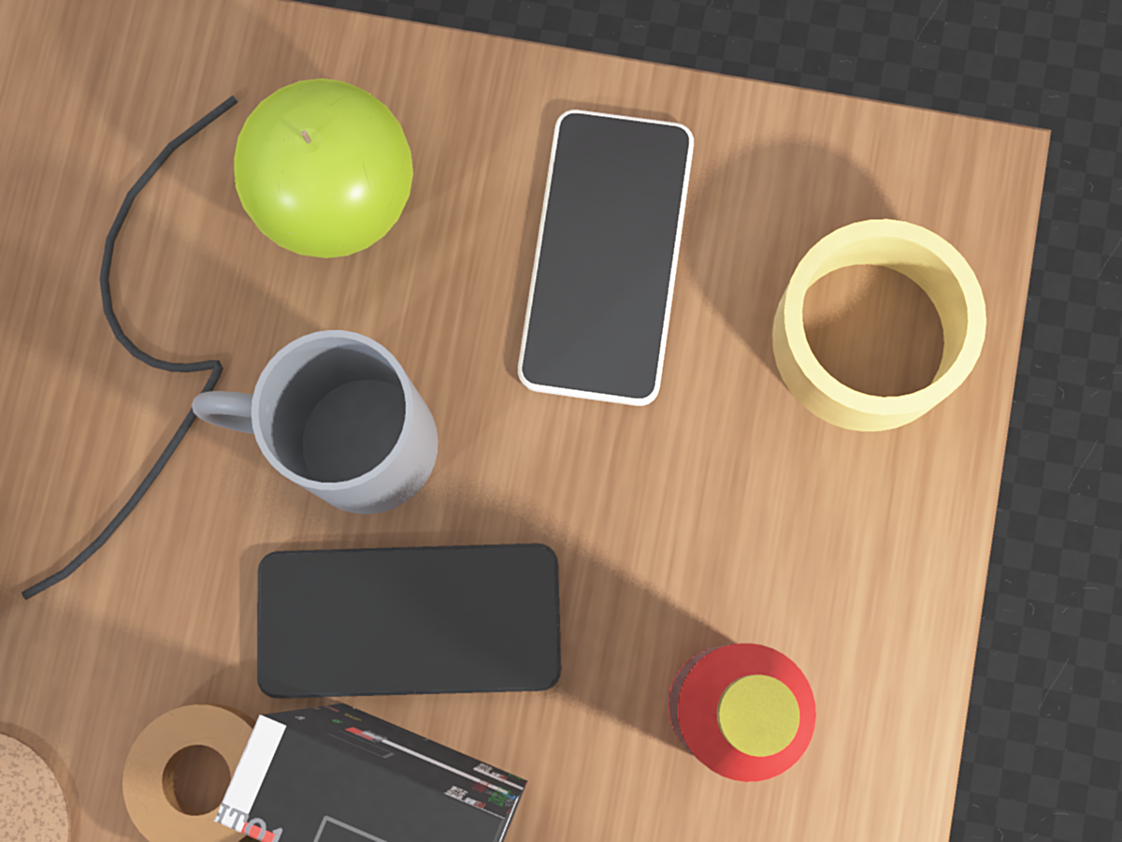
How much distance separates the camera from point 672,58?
5.181ft

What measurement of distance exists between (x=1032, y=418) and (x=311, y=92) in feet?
3.377

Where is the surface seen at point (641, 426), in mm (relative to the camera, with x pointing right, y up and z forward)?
(39, -3, 722)

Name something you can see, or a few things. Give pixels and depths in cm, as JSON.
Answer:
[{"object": "phone", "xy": [409, 620], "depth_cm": 70.1}]

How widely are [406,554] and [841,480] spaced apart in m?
0.213

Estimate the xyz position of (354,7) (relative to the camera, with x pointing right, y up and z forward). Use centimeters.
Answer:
(-22.3, 44.7, 159.8)

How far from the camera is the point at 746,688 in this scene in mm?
557

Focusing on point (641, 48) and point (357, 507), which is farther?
point (641, 48)

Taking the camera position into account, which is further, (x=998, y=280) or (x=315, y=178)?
(x=998, y=280)

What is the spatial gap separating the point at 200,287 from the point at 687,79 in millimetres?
267

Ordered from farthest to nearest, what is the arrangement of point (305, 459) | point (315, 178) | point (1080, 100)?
1. point (1080, 100)
2. point (305, 459)
3. point (315, 178)

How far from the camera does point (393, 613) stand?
2.302 ft

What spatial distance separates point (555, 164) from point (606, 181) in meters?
0.027

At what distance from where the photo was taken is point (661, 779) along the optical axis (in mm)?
694

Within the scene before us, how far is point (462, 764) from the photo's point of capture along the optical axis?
644 millimetres

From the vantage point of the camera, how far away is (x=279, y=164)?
0.669 m

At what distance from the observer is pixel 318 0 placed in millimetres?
1600

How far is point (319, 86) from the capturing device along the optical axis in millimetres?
684
